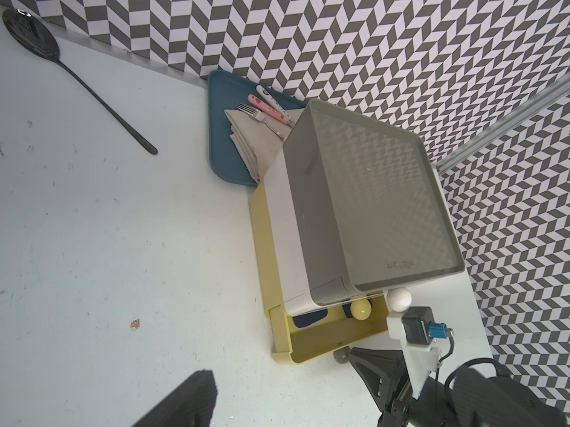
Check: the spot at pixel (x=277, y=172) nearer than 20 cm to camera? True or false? False.
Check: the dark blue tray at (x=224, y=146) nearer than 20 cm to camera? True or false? False.
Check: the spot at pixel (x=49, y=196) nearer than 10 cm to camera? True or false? False.
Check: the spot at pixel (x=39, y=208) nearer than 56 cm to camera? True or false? True.
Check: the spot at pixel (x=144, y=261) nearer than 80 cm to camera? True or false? True.
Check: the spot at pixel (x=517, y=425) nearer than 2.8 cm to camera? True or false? False.
